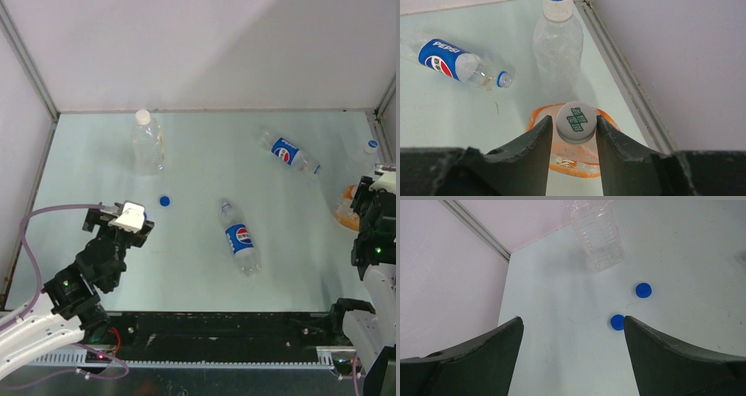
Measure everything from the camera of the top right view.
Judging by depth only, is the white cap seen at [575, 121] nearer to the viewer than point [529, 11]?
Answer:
yep
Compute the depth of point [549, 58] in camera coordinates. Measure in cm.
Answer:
Approximately 22.5cm.
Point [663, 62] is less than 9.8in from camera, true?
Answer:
nope
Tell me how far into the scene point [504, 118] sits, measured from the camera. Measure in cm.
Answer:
I'd estimate 32.3cm.
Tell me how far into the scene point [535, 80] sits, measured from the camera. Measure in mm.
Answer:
About 366mm.
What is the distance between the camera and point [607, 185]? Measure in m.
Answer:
About 0.101m.
